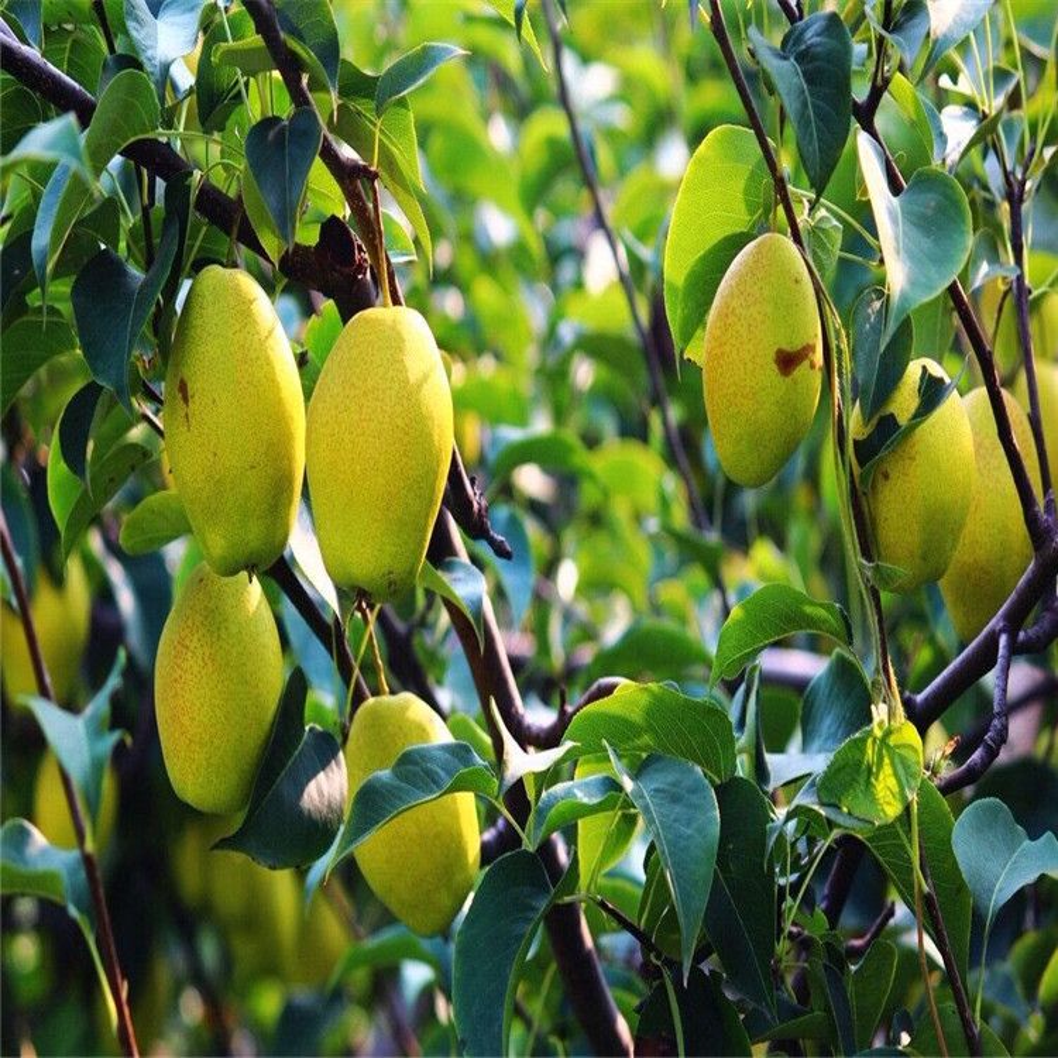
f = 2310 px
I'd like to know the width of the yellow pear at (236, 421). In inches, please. That'd be about 2.0 inches.
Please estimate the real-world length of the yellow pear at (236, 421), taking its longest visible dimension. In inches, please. 4.4 inches.
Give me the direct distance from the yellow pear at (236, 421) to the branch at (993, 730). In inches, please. Close to 13.1 inches.
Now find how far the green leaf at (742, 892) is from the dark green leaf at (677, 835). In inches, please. My estimate is 2.8 inches.
